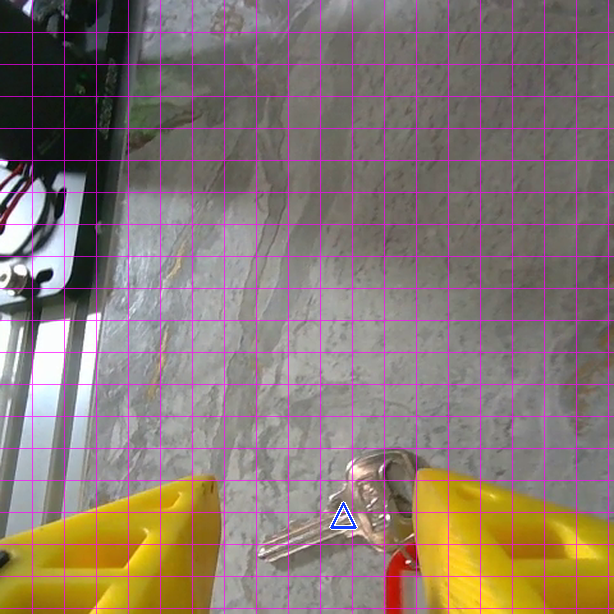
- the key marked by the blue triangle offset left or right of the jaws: 0.008 m to the right
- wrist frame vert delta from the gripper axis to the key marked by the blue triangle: 0.040 m down
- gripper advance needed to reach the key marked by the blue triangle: 0.032 m
